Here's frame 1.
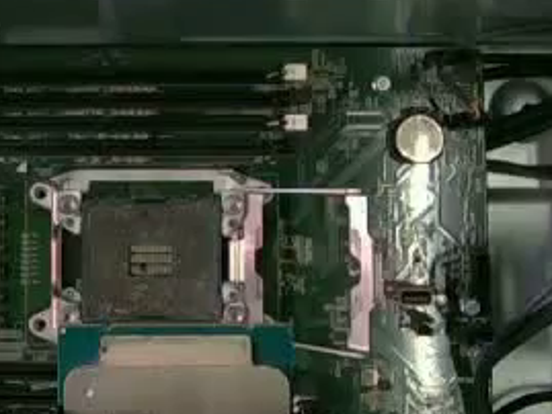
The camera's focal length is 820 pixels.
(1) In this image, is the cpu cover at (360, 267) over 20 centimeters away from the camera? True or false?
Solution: True
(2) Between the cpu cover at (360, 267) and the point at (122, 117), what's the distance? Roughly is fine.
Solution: 12 centimeters
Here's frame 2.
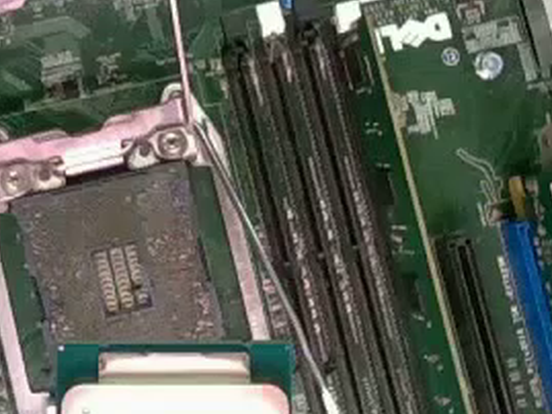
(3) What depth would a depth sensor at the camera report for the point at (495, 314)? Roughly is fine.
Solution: 25 centimeters
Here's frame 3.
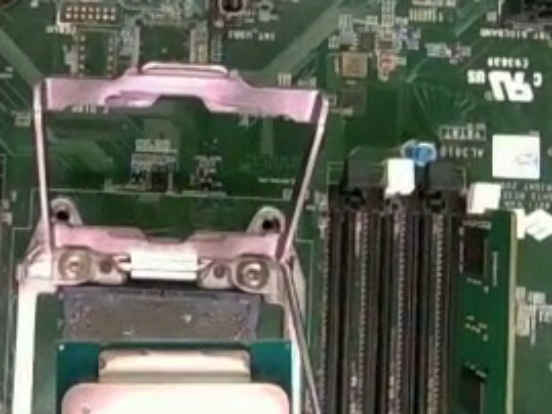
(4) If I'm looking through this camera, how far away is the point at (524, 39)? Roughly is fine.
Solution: 23 centimeters
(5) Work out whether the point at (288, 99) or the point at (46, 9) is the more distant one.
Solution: The point at (46, 9)
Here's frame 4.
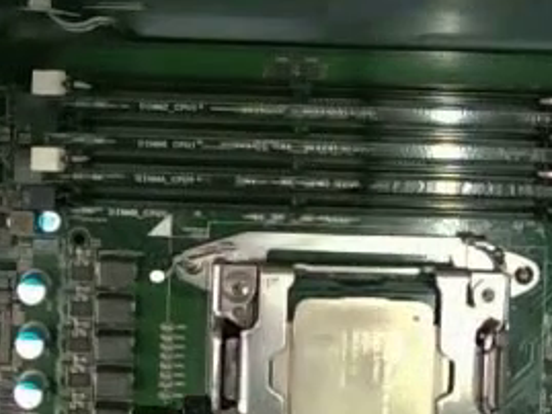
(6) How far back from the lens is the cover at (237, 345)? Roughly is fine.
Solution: 23 centimeters
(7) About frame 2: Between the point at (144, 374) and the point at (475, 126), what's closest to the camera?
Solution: The point at (144, 374)
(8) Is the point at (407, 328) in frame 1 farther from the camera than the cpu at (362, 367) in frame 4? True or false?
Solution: True
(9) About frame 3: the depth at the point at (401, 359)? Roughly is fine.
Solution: 23 centimeters
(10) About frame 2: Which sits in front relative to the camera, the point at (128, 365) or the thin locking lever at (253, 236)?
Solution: The point at (128, 365)
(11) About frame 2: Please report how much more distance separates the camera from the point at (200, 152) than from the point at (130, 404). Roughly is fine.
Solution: 9 centimeters
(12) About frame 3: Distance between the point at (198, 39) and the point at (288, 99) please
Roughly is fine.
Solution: 6 centimeters
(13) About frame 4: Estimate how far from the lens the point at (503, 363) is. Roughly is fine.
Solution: 25 centimeters
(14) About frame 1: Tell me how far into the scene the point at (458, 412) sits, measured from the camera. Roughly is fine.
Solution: 37 centimeters
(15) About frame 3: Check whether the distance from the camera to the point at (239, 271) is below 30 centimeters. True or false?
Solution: True
